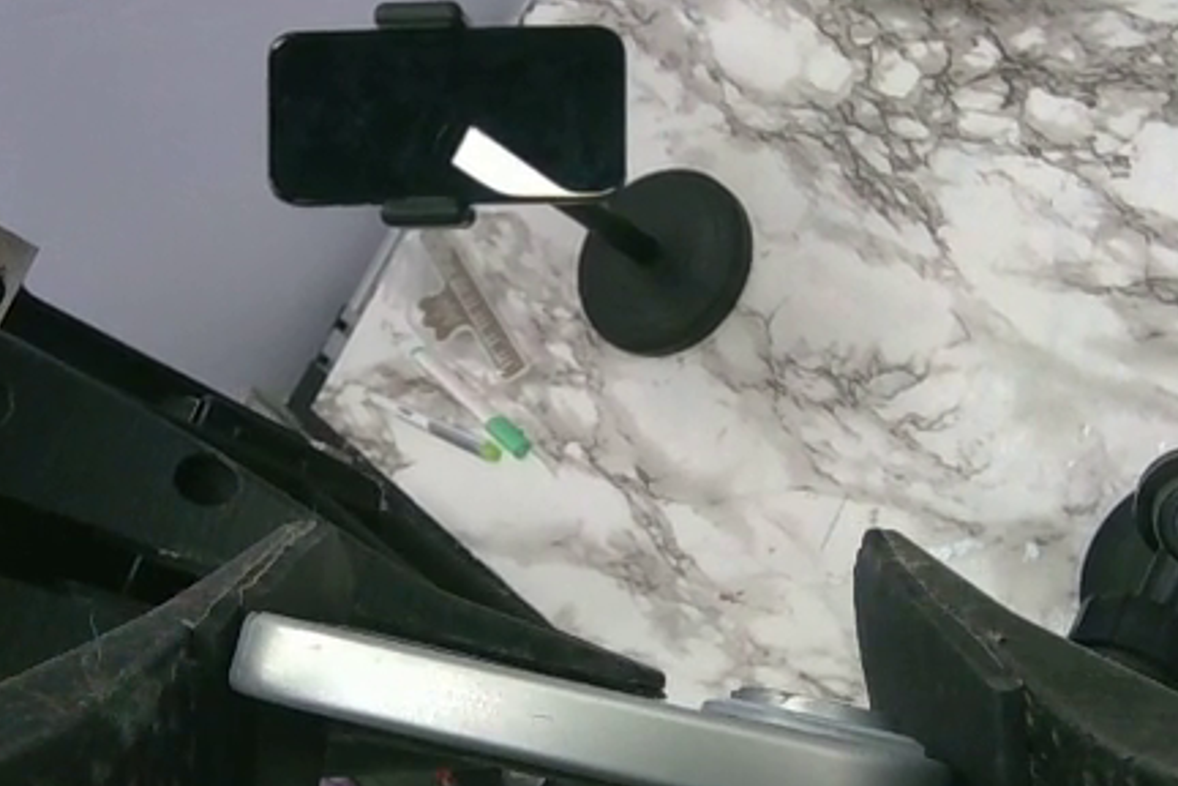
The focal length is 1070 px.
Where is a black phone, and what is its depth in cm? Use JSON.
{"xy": [374, 107], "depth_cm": 43.0}
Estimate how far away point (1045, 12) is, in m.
0.539
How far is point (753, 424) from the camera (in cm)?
57.3
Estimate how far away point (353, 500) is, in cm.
21.5
